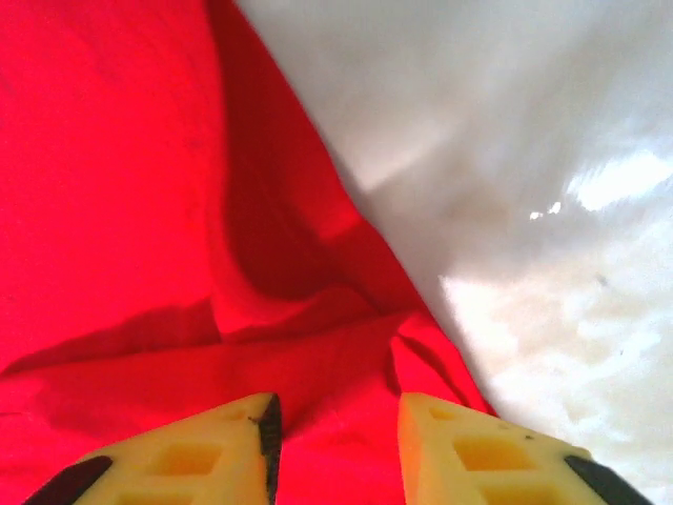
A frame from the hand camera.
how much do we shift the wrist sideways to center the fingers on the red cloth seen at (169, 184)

Approximately 4.4cm to the left.

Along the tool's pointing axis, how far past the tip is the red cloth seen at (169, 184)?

3.6cm.

